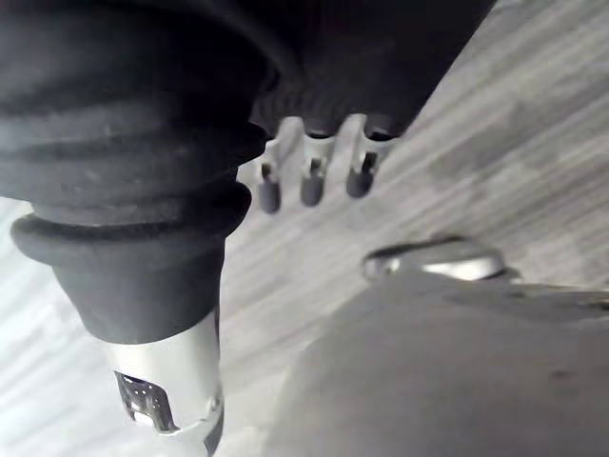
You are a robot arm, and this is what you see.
How far into the scene is the surface at 579,28, counting from the camera, in centimetres? Just the number.
Answer:
43.5
Estimate depth: the surface at 494,13. (Unit: centimetres) Just the number.
Answer:
46.3
Does the gap between the lens and the surface at 139,380 exceed 17cm? Write 1 for yes and 0 for no.
Answer:
0
What's the z-distance of the surface at 258,346 from the camera, in centimetres? Just the number.
Answer:
61.4
